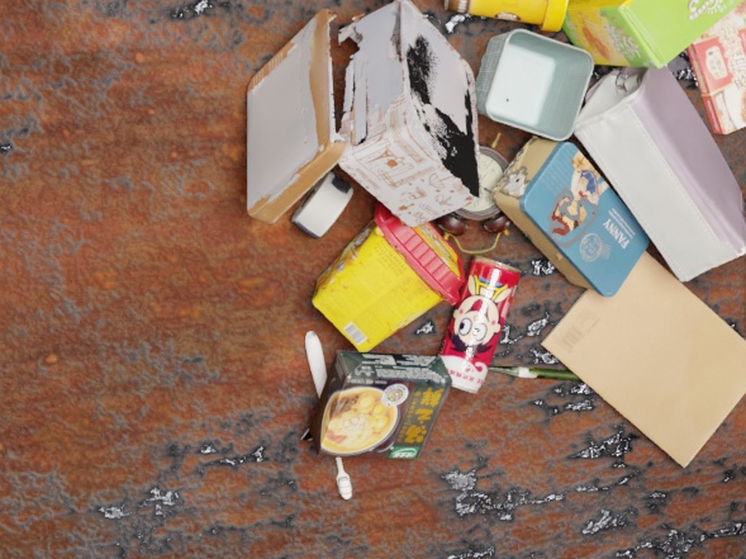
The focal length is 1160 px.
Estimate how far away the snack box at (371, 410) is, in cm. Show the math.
Edge pixels: (316, 405), (442, 404)
Actual size ≈ 12.5 cm
Apparent size = sqrt((442 - 316)^2 + (405 - 404)^2) = 126 px
Distance = focal length * actual size / apparent size = 1160 * 12.5 / 126 = 115.1 cm
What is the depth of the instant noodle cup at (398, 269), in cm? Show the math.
Edge pixels: (338, 329), (439, 231)
Actual size ≈ 13.9 cm
Apparent size = sqrt((439 - 338)^2 + (329 - 231)^2) = 141 px
Distance = focal length * actual size / apparent size = 1160 * 13.9 / 141 = 114.4 cm
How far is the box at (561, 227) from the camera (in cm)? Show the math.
Edge pixels: (517, 154), (628, 275)
Actual size ≈ 16.5 cm
Apparent size = sqrt((628 - 517)^2 + (275 - 154)^2) = 164 px
Distance = focal length * actual size / apparent size = 1160 * 16.5 / 164 = 116.7 cm
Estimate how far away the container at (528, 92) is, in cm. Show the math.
Edge pixels: (480, 64), (583, 100)
Actual size ≈ 10.8 cm
Apparent size = sqrt((583 - 480)^2 + (100 - 64)^2) = 109 px
Distance = focal length * actual size / apparent size = 1160 * 10.8 / 109 = 114.9 cm
